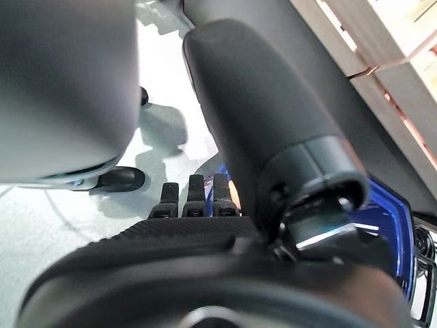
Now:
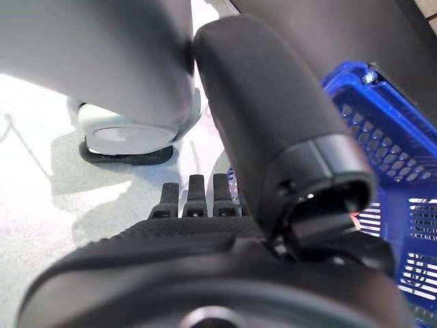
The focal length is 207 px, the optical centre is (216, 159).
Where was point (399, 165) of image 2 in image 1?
hidden
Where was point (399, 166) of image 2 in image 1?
hidden
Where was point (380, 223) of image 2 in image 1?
hidden
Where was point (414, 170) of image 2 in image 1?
hidden
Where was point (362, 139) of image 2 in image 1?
hidden
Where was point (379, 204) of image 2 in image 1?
hidden
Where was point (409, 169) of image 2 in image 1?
hidden
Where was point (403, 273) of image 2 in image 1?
hidden
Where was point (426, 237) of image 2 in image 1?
hidden
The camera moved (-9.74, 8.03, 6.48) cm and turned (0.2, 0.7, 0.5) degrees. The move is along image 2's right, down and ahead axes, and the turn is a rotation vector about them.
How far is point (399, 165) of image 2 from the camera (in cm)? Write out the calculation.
In image 1: hidden, so can't triangulate
Estimated depth ≈ 41.9 cm
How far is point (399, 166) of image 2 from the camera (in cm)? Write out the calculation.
In image 1: hidden, so can't triangulate
Estimated depth ≈ 42.1 cm
